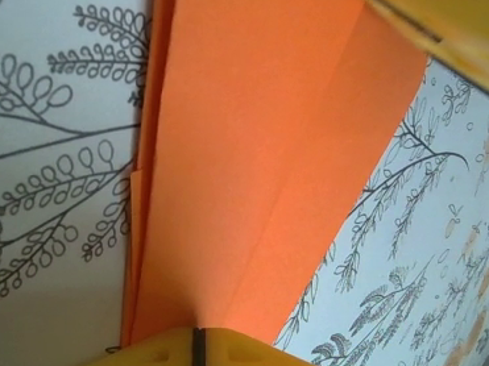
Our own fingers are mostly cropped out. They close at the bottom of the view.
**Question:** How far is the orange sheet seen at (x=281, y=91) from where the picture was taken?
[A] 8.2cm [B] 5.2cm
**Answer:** [A] 8.2cm

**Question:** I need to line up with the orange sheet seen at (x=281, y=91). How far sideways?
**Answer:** right by 1.3cm

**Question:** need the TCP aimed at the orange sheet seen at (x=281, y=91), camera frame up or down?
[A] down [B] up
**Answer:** [B] up

